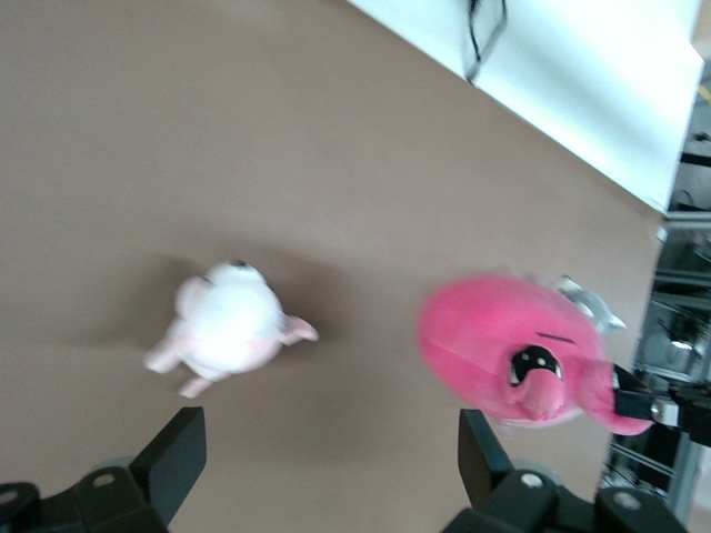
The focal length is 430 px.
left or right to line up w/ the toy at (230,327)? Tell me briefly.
In the photo, the toy at (230,327) is found to the left of the gripper.
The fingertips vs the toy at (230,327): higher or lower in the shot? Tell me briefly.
In the shot, the fingertips appear lower than the toy at (230,327).
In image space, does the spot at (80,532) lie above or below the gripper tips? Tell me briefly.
In the image, the spot at (80,532) is below the gripper tips.
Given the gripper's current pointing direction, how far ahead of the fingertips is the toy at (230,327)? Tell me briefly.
The along-axis distance from the fingertips to the toy at (230,327) works out to 9.3in.
